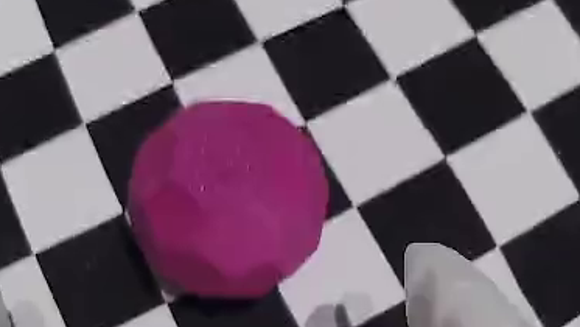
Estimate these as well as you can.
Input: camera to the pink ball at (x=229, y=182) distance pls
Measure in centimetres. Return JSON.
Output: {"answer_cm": 13.1}
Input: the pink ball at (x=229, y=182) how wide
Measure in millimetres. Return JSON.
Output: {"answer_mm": 32}
